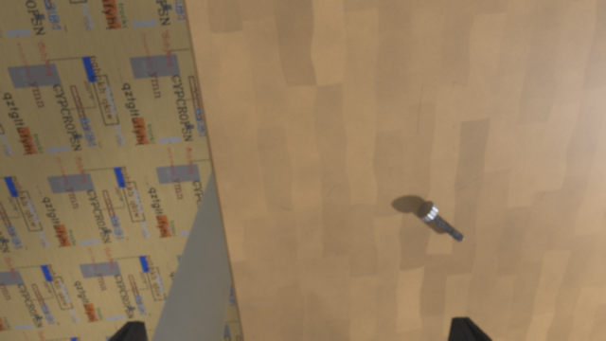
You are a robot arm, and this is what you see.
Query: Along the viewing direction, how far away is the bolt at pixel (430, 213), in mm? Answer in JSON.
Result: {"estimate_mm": 221}
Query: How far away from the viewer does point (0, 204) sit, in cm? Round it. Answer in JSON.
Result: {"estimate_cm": 102}
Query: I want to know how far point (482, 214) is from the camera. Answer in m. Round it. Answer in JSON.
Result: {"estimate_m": 0.24}
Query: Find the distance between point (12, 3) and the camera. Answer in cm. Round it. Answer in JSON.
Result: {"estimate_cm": 83}
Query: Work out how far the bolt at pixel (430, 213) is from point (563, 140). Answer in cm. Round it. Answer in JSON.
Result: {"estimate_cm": 8}
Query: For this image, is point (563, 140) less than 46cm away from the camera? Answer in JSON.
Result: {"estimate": true}
